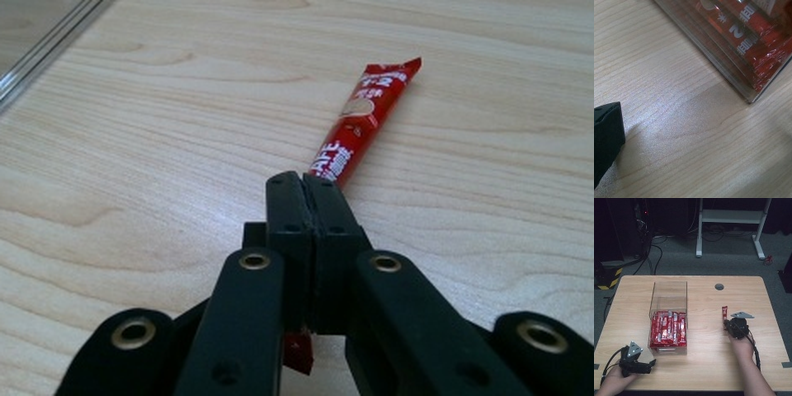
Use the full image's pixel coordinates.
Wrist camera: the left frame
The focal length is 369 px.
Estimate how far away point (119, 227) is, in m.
0.145
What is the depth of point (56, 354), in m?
0.121
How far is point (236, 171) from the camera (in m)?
0.156
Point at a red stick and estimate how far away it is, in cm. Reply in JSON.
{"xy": [359, 117], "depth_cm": 14.6}
